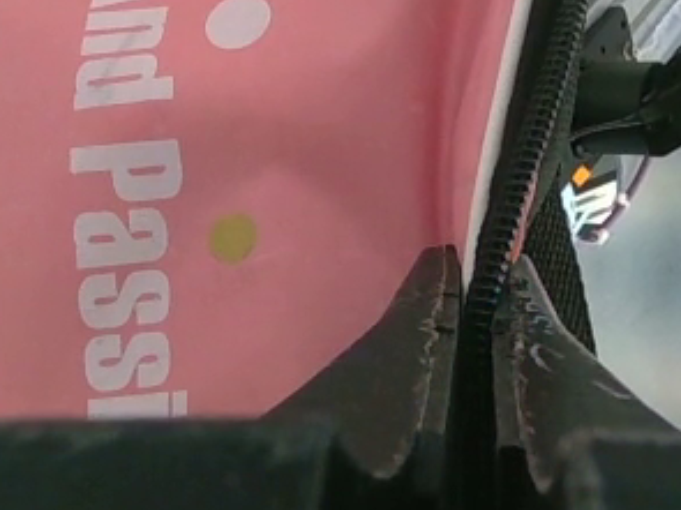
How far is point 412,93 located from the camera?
15.9 cm

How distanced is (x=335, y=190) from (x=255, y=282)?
0.024 meters

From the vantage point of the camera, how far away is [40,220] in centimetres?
19.6

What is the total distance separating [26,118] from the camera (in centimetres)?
19.9

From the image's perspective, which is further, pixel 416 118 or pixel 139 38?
pixel 139 38

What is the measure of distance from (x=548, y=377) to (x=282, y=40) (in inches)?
4.13

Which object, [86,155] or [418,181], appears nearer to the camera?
[418,181]

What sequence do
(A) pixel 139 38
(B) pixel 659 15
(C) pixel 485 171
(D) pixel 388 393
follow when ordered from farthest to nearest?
(B) pixel 659 15 → (A) pixel 139 38 → (C) pixel 485 171 → (D) pixel 388 393

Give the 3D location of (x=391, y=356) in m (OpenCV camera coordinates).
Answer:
(0.006, 0.011, 0.097)

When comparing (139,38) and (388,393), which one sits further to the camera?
(139,38)

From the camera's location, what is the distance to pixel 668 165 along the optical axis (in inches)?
29.52

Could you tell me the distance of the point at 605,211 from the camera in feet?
2.112

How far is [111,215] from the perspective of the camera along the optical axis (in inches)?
7.39

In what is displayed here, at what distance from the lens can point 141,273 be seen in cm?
18.4

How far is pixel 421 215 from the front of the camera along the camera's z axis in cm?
15.3

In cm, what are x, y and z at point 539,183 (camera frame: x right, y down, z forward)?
(2.9, -1.0, 13.0)

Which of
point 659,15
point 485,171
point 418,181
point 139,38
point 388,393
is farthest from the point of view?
point 659,15

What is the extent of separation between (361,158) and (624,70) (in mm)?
459

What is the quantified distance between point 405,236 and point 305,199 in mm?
23

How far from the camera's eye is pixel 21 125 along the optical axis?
7.85 inches

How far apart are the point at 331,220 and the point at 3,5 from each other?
0.096 m

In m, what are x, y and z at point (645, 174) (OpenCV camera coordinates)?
(0.247, -0.064, 0.705)

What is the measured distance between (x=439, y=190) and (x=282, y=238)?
34 mm
